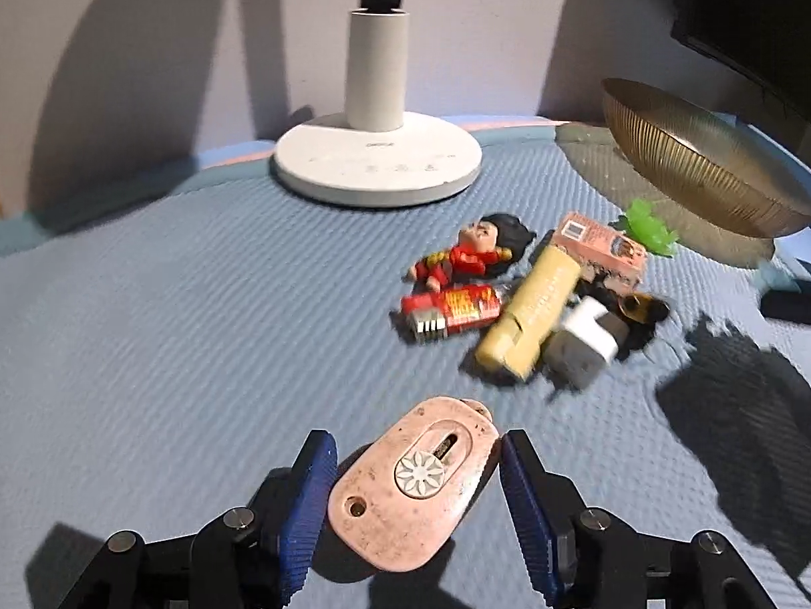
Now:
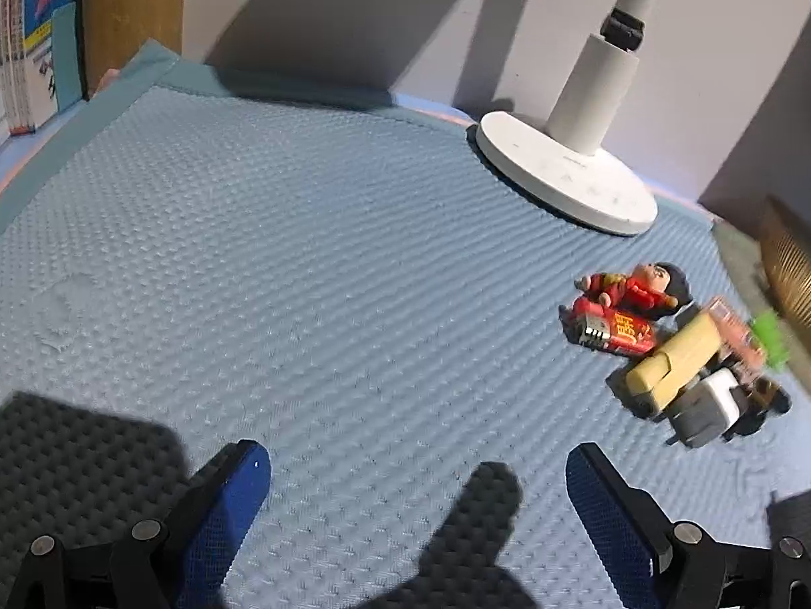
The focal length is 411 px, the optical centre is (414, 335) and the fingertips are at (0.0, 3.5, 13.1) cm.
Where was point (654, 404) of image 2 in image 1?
[514, 374]
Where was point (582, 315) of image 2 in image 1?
[410, 314]
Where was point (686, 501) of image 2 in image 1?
[590, 451]
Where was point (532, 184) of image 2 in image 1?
[335, 193]
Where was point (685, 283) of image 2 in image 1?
[519, 225]
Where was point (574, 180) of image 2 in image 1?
[379, 167]
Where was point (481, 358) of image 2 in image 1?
[321, 407]
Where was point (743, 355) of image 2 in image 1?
[613, 267]
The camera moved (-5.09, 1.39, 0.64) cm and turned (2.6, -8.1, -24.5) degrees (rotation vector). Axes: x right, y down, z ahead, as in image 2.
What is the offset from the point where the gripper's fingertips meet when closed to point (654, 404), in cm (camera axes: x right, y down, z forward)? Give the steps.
Match in image 1: (514, 374)
Lens distortion: too large to triangulate
Estimated depth ≈ 15.4 cm
Right of the camera ≈ 10.4 cm
Down from the camera ≈ 3.0 cm
From the fingertips = (right, down, depth) - fingertips = (10.4, 3.0, 15.4) - (0.0, 3.5, 13.1) = (10.4, -0.5, 2.3) cm
Would closing now pinch that exact spot? no
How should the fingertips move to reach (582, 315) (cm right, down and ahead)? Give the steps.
Match in image 1: (410, 314)
Lens distortion: too large to triangulate
Estimated depth ≈ 17.6 cm
Right of the camera ≈ 7.7 cm
Down from the camera ≈ -0.9 cm
From the fingertips = (right, down, depth) - fingertips = (7.7, -0.9, 17.6) - (0.0, 3.5, 13.1) = (7.7, -4.4, 4.5) cm
Would closing now pinch that exact spot? no
